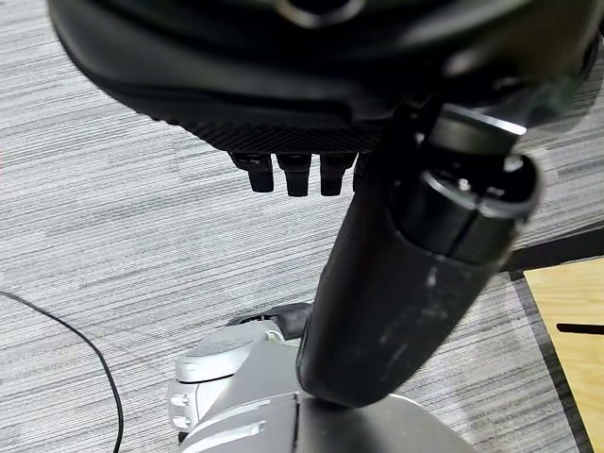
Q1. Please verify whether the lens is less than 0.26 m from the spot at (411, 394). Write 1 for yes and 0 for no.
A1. 0

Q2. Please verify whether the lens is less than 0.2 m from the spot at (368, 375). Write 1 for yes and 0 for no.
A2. 1

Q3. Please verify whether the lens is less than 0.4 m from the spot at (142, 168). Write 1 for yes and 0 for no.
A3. 0

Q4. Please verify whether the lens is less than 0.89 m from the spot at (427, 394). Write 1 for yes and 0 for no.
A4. 1

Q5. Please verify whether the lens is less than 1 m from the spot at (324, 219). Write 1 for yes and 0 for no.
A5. 1

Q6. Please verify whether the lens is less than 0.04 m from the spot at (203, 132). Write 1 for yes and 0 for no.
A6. 0

